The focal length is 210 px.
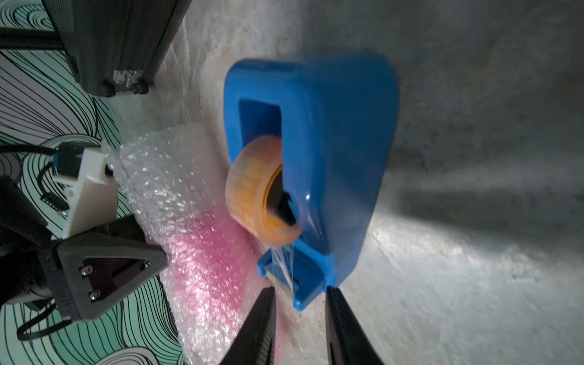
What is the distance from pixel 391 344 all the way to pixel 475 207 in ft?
0.34

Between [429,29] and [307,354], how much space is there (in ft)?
0.85

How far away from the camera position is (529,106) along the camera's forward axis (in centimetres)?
6.3

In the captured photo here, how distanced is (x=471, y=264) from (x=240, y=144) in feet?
0.36

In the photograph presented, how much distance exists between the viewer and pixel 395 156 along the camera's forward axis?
0.10 m

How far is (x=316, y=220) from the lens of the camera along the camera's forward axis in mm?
79

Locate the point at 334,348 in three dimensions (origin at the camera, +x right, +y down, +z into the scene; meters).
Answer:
(0.016, 0.059, 0.080)

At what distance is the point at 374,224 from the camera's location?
0.373 feet

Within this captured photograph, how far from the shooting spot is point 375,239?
116 mm

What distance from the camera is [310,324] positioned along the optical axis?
0.631 ft

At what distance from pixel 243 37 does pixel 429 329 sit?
0.628 ft

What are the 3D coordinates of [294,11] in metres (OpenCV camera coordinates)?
(0.001, -0.079, 0.103)

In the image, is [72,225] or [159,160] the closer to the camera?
[159,160]

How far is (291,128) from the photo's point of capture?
2.65 inches

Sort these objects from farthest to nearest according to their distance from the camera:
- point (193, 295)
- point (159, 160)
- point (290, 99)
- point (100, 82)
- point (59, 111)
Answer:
1. point (59, 111)
2. point (100, 82)
3. point (193, 295)
4. point (159, 160)
5. point (290, 99)

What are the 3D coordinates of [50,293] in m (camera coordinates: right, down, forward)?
(-0.230, 0.098, 0.203)

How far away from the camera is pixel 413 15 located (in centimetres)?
7.4

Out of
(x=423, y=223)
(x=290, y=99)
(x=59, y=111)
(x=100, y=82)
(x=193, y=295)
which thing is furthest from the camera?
(x=59, y=111)

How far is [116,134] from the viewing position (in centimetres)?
57.0

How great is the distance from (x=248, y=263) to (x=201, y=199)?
0.08 metres

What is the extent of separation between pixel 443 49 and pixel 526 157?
0.04 m

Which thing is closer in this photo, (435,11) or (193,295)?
(435,11)

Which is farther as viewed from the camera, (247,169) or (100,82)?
(100,82)
